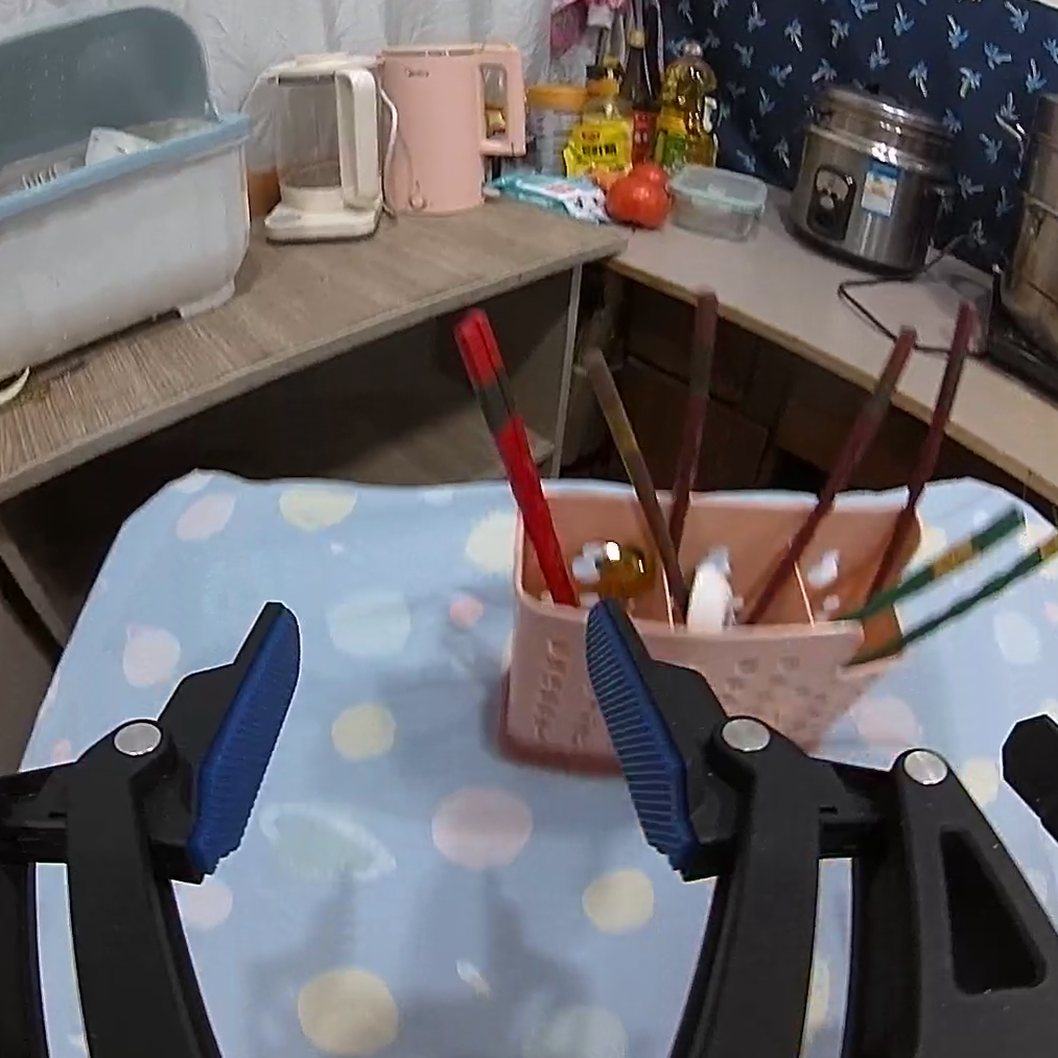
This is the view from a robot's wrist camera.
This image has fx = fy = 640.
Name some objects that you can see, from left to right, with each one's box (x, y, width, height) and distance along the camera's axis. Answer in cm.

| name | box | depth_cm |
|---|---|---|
| white glass blender | [265, 54, 117, 187] | 76.1 |
| pink electric kettle | [381, 44, 144, 171] | 79.5 |
| chopstick | [453, 308, 126, 299] | 22.3 |
| pink plastic basket | [499, 490, 401, 283] | 21.9 |
| chopstick | [584, 350, 105, 271] | 22.7 |
| red tomato | [606, 169, 66, 59] | 85.4 |
| cooking oil bottle | [655, 42, 63, 129] | 92.4 |
| clear plastic container | [669, 166, 99, 74] | 81.6 |
| chopstick | [742, 327, 174, 297] | 22.4 |
| silver rice cooker | [787, 87, 166, 189] | 70.6 |
| chopstick | [841, 507, 183, 114] | 16.4 |
| chopstick | [868, 302, 110, 297] | 20.1 |

